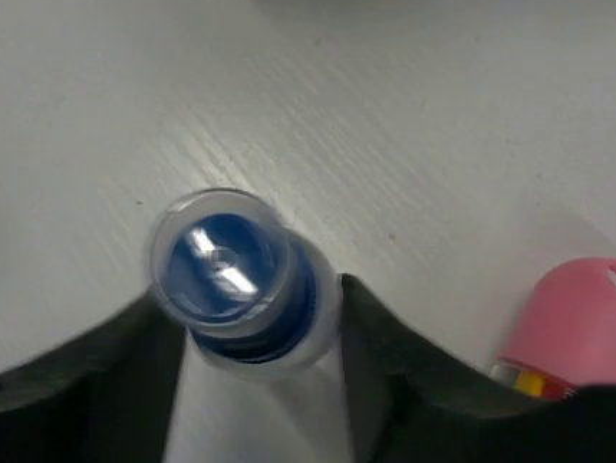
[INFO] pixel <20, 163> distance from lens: 20.5 centimetres
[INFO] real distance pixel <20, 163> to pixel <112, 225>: 4.5 centimetres
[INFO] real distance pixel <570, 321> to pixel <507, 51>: 10.4 centimetres
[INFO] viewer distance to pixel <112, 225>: 19.8 centimetres
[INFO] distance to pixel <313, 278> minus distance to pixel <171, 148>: -8.2 centimetres
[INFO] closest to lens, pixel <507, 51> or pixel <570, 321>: pixel <570, 321>
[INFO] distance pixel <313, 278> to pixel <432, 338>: 8.0 centimetres
